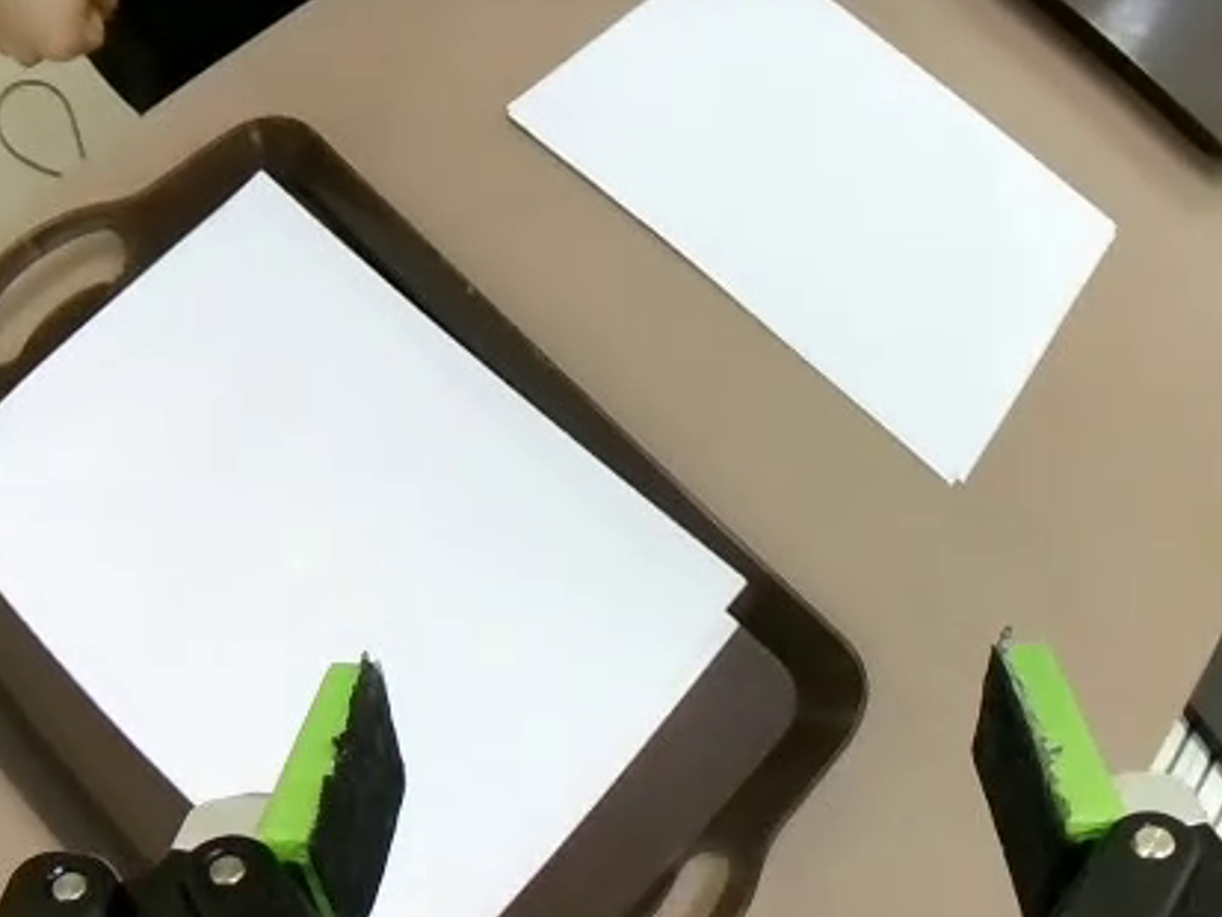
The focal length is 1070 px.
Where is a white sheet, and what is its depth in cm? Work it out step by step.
Position in the image: (850, 202)
Endpoints: (626, 15), (1038, 357)
Size in pixels = √((1038 - 626)² + (357 - 15)²) = 535 px
Actual size ≈ 29.6 cm
Distance = focal length × actual size / size in pixels = 1070 × 29.6 / 535 = 59.2 cm
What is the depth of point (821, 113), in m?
0.586
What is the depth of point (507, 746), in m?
0.411
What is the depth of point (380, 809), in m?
0.123
